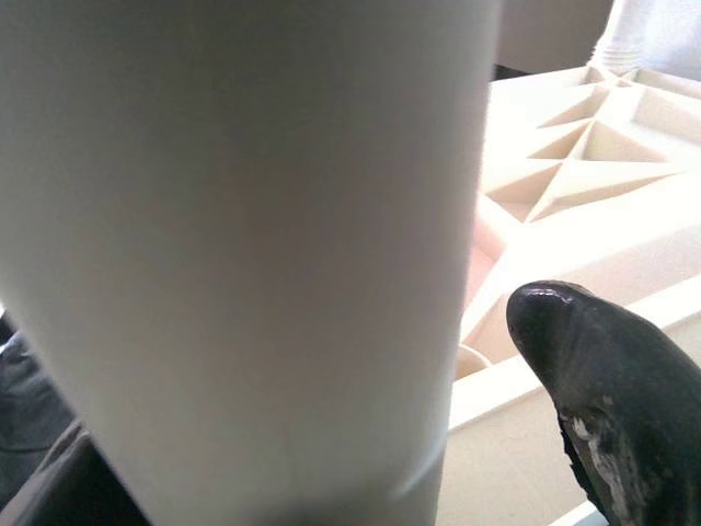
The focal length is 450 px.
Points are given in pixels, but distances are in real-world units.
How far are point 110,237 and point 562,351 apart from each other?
72 millimetres

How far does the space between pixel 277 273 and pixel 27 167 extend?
0.03 m

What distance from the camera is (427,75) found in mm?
48

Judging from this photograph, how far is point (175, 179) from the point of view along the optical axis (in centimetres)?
4.3

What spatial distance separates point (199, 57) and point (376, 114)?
18mm

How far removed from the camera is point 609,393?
0.06m

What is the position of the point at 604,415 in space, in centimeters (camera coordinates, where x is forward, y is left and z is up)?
(6.4, -3.7, -2.3)

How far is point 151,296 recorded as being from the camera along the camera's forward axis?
48 mm

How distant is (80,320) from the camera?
0.05 m

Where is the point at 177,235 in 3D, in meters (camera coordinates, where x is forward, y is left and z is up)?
(0.045, 0.018, 0.002)

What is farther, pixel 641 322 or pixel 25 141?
pixel 641 322

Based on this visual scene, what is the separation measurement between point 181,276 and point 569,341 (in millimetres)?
64

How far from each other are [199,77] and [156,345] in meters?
0.03

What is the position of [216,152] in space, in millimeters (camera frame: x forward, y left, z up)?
(42, 13, 10)

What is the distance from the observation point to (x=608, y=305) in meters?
0.07

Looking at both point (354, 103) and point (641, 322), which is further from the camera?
point (641, 322)

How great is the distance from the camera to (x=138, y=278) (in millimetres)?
47

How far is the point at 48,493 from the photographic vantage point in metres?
0.06

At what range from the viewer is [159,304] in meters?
0.05
